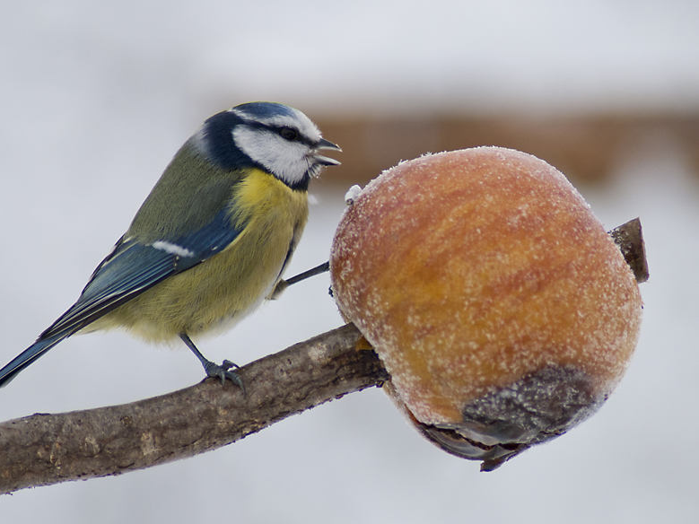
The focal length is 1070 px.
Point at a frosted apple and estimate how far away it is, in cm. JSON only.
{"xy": [486, 298], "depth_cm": 21.1}
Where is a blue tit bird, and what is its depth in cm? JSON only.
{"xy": [202, 237], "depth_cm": 28.1}
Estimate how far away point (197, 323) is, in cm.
28.3
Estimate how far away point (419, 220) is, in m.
0.22
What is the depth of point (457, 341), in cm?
21.3
